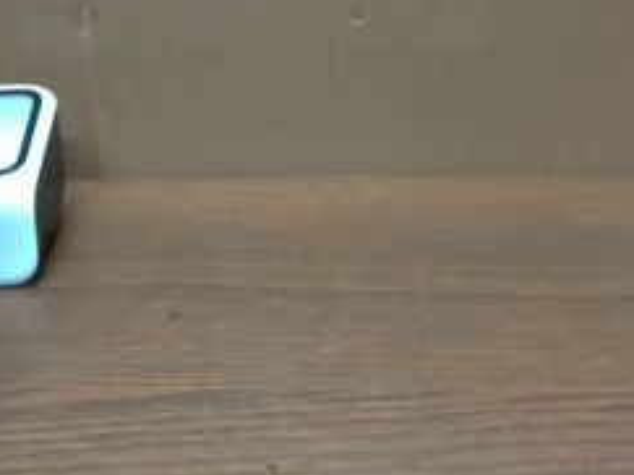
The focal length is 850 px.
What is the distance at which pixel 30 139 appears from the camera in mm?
513

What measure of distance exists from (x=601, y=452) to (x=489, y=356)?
7.9cm

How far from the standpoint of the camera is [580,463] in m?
0.368

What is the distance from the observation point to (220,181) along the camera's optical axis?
641mm

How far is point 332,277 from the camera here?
50.9cm

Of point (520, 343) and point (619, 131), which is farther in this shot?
point (619, 131)

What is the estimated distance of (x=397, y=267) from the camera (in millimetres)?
517

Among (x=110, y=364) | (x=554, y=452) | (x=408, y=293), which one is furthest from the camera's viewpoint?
(x=408, y=293)

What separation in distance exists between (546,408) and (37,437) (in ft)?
0.770

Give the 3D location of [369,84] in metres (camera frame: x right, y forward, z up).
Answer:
(0.037, 0.613, 0.111)

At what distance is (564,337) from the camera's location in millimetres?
451

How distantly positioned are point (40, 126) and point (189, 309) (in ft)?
0.510

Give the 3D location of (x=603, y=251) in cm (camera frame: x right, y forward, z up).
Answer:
(17.5, 53.4, -0.8)

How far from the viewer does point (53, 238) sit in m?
0.561

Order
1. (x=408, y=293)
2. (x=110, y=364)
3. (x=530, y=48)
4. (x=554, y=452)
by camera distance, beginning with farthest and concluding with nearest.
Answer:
(x=530, y=48) → (x=408, y=293) → (x=110, y=364) → (x=554, y=452)

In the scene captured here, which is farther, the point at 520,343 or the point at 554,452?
the point at 520,343

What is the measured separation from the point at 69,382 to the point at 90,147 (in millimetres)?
267

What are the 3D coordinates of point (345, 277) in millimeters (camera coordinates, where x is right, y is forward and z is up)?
(16, 509, -24)

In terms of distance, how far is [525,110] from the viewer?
24.39 inches

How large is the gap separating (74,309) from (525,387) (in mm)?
250

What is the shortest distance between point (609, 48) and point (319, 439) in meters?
0.368

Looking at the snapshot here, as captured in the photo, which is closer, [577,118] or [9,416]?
[9,416]

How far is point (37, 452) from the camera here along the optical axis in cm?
37.4
